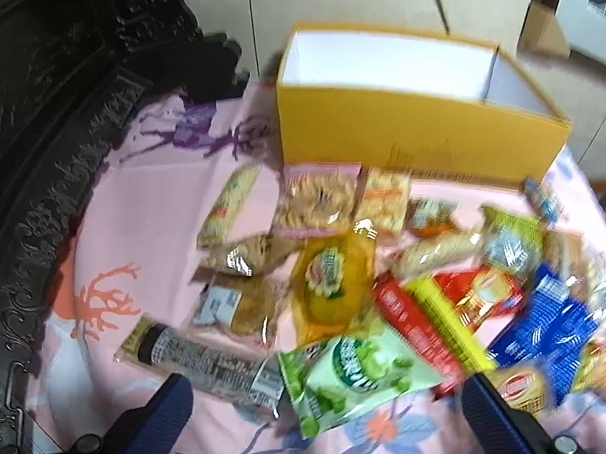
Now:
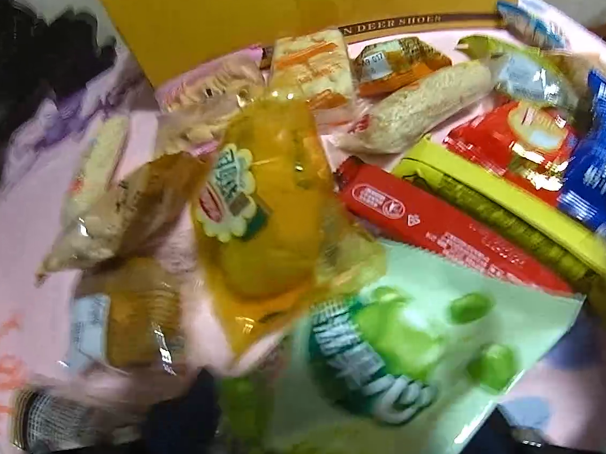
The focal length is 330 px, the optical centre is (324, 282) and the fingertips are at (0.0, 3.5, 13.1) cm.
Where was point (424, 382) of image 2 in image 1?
[374, 381]
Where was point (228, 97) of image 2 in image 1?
[332, 204]
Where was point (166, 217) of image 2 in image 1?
[278, 260]
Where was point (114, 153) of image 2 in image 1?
[244, 194]
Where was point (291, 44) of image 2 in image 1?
[379, 178]
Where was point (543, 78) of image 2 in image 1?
[516, 253]
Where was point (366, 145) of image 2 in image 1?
[396, 268]
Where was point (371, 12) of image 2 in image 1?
[434, 167]
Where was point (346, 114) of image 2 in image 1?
[392, 243]
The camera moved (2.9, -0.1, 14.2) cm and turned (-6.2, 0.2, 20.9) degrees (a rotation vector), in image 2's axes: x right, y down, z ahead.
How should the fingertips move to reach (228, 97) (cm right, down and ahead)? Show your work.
In image 1: (332, 204)
Lens distortion: too large to triangulate
Depth by eye ≈ 16.2 cm
Right of the camera ≈ -5.5 cm
Down from the camera ≈ -10.6 cm
From the fingertips = (right, down, depth) - fingertips = (-5.5, -10.6, 16.2) - (0.0, 3.5, 13.1) = (-5.5, -14.1, 3.1) cm
Would closing now pinch that exact spot? no
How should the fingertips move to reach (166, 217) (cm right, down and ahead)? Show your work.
In image 1: (278, 260)
Lens distortion: too large to triangulate
Depth by eye ≈ 13.9 cm
Right of the camera ≈ -7.4 cm
Down from the camera ≈ -3.0 cm
From the fingertips = (right, down, depth) - fingertips = (-7.4, -3.0, 13.9) - (0.0, 3.5, 13.1) = (-7.4, -6.5, 0.8) cm
Would closing now pinch that exact spot? no
